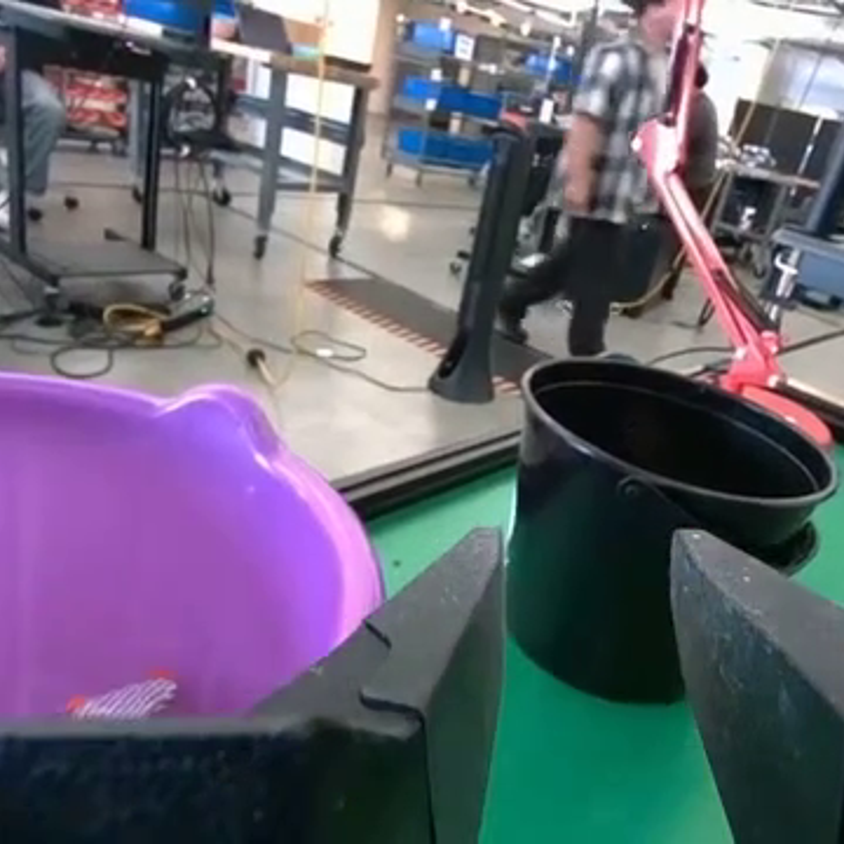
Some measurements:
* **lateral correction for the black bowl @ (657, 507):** right
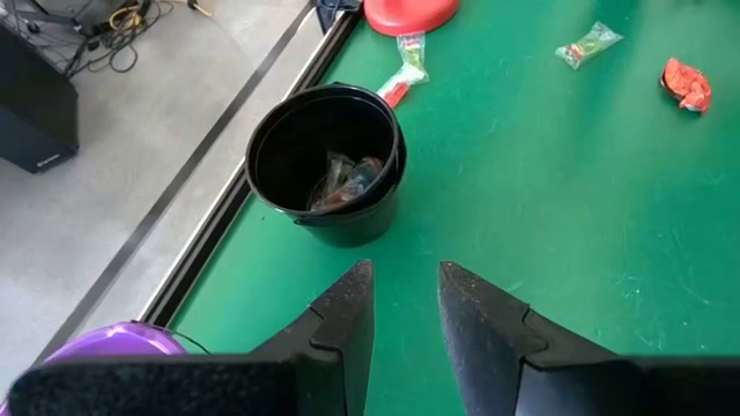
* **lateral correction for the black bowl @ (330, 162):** left
